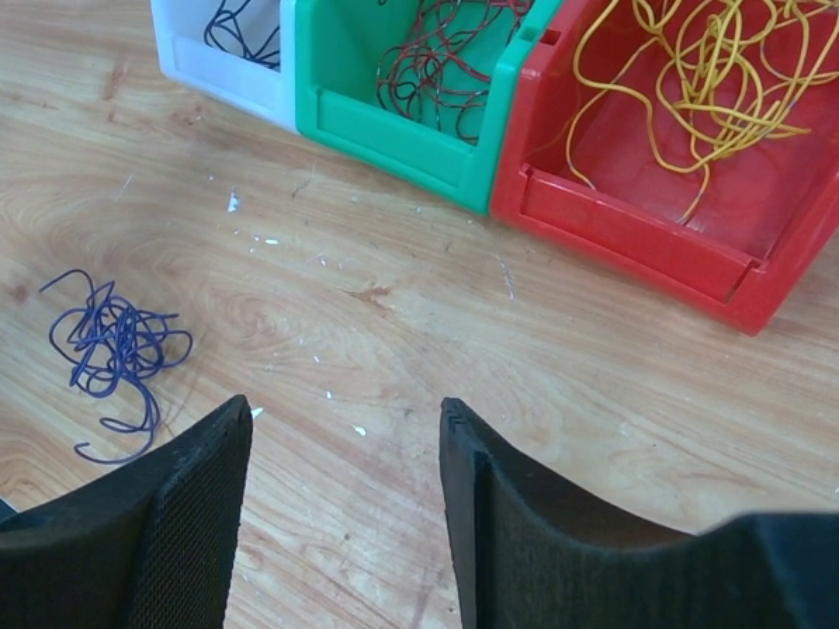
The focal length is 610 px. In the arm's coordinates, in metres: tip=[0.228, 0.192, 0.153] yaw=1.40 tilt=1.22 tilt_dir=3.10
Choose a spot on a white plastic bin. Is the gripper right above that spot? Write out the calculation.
White plastic bin: at (255, 87)
Where the gripper would land: (465, 473)
Gap right in the picture ≈ -0.099 m
Gap up in the picture ≈ 0.210 m
Picture right, in the arm's axes = (cos(yaw), sin(yaw)) = (cos(1.40), sin(1.40)) = (0.170, 0.985)
Picture up, in the arm's axes = (-sin(yaw), cos(yaw)) = (-0.985, 0.170)
Move = gap right × picture right + gap up × picture up = -0.099 × (0.170, 0.985) + 0.210 × (-0.985, 0.170) = (-0.224, -0.062) m
New position = tip + move = (0.228, 0.192) + (-0.224, -0.062) = (0.004, 0.130) m
Distance to move = √((-0.224)² + (-0.062)²) = 0.232 m
Lined up (within 0.02 m)? 0.232 ≥ 0.02, so no
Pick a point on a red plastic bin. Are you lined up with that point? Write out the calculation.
Red plastic bin: at (730, 259)
Where the gripper would land: (465, 473)
Gap right in the picture ≈ 0.112 m
Gap up in the picture ≈ 0.069 m
Picture right, in the arm's axes = (cos(yaw), sin(yaw)) = (cos(1.40), sin(1.40)) = (0.170, 0.985)
Picture up, in the arm's axes = (-sin(yaw), cos(yaw)) = (-0.985, 0.170)
Move = gap right × picture right + gap up × picture up = 0.112 × (0.170, 0.985) + 0.069 × (-0.985, 0.170) = (-0.049, 0.122) m
New position = tip + move = (0.228, 0.192) + (-0.049, 0.122) = (0.179, 0.314) m
Distance to move = √((-0.049)² + 0.122²) = 0.131 m
Lined up (within 0.02 m)? 0.131 ≥ 0.02, so no
